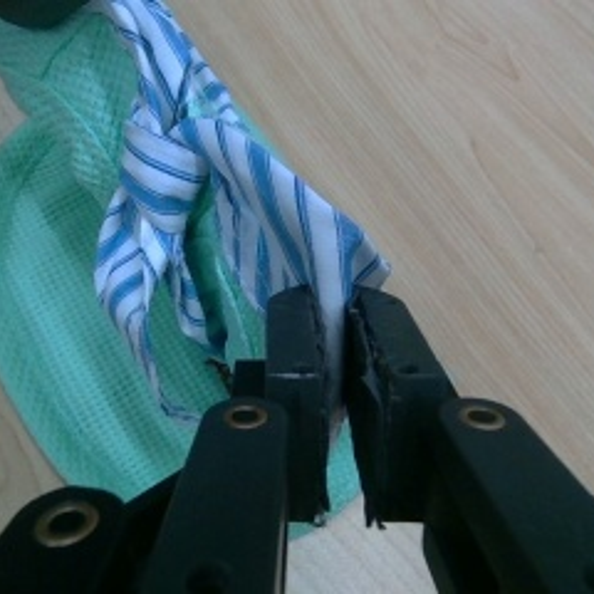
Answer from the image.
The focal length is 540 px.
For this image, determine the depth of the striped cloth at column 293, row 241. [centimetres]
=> The camera sees the striped cloth at column 293, row 241 at a depth of 8.7 cm.
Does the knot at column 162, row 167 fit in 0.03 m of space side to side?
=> yes
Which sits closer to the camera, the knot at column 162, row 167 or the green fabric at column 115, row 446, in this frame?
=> Of the knot at column 162, row 167 and the green fabric at column 115, row 446, the camera is closer to the knot.
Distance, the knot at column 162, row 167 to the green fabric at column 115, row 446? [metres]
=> A straight line from the knot at column 162, row 167 to the green fabric at column 115, row 446 would be 0.102 m long.
